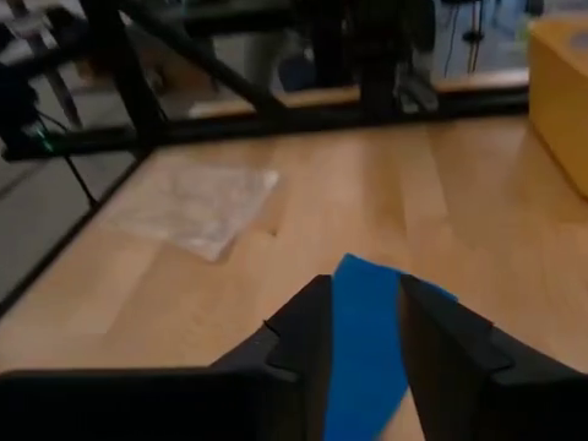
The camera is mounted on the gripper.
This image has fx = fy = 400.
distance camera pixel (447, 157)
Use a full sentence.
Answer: From where the picture was taken, pixel (447, 157) is about 18.6 in away.
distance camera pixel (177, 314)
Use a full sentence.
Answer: From where the picture was taken, pixel (177, 314) is about 13.8 in away.
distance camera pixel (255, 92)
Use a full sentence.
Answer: From where the picture was taken, pixel (255, 92) is about 23.2 in away.
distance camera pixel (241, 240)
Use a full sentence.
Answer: From where the picture was taken, pixel (241, 240) is about 16.4 in away.
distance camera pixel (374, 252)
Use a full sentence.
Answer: From where the picture was taken, pixel (374, 252) is about 14.3 in away.
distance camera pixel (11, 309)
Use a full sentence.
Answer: From where the picture was taken, pixel (11, 309) is about 15.7 in away.
